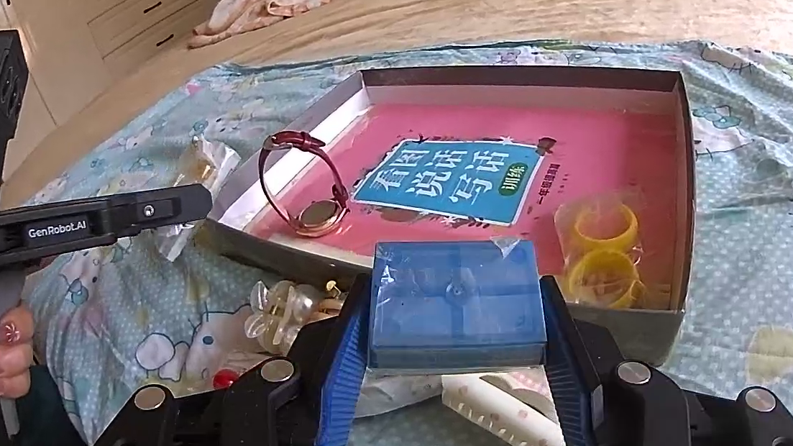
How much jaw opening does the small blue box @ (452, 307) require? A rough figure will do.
4 cm.
